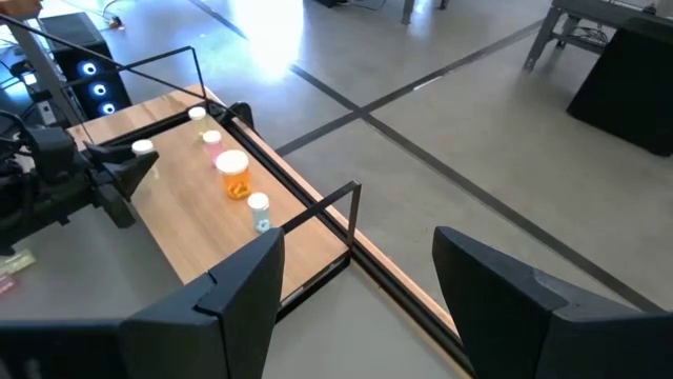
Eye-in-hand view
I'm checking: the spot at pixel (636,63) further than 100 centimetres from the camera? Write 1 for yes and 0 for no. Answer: 1
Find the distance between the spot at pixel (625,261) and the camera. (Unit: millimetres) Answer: Around 1489 millimetres.
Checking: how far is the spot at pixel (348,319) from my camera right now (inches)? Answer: It's roughly 17.7 inches from the lens.
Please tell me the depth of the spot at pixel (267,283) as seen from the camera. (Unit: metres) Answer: 0.081 metres from the camera.
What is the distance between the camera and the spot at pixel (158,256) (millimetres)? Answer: About 504 millimetres.
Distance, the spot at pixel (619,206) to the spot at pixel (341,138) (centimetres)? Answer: Straight line: 147.3 centimetres.
